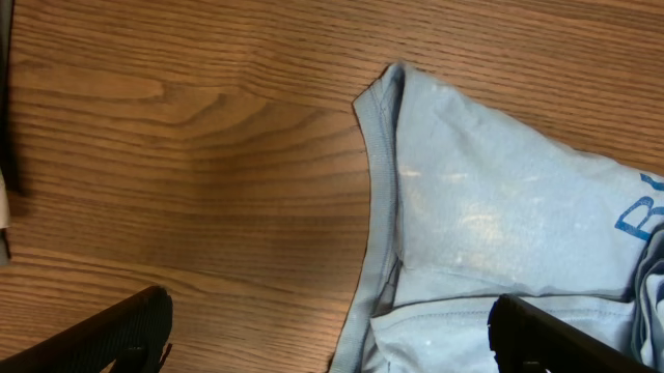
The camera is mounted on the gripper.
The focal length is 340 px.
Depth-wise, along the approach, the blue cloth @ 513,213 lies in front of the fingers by 11.6cm.
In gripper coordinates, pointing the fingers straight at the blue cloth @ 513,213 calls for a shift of 11.6cm to the right and 3.8cm down.
